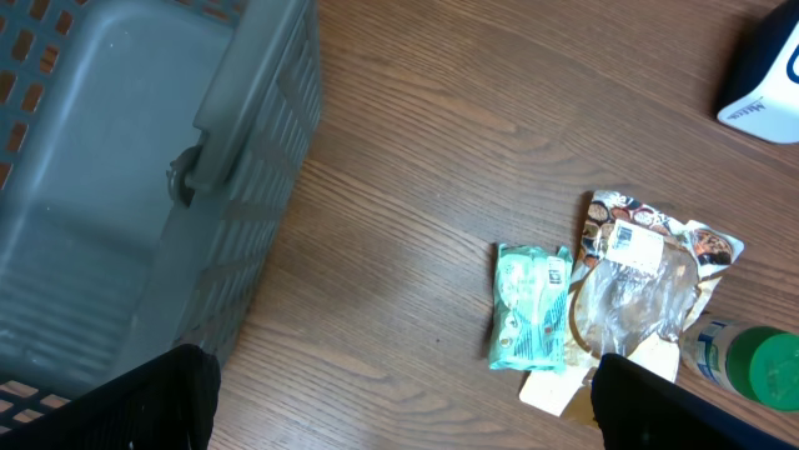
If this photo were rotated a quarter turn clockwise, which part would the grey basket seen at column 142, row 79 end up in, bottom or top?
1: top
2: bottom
1
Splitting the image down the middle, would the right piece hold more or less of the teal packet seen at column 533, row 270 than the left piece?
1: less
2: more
2
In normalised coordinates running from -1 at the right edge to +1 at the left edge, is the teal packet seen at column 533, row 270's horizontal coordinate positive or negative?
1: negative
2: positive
1
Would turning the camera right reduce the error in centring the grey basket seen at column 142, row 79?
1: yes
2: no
2
